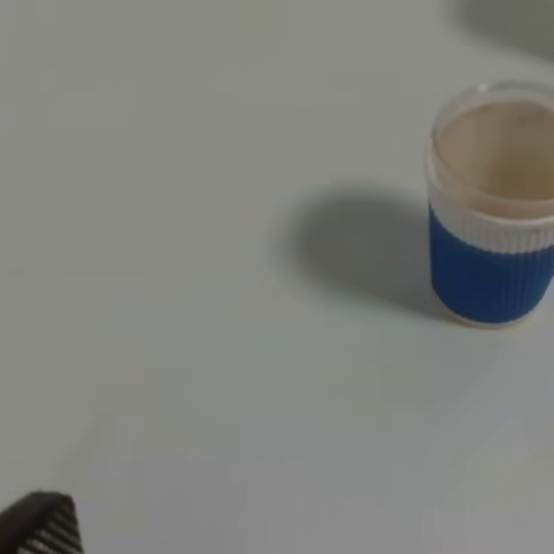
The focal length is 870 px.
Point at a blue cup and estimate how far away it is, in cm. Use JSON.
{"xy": [502, 216], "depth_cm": 21.9}
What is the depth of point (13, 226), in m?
0.289
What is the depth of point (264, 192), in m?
0.297
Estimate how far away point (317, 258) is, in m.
0.281
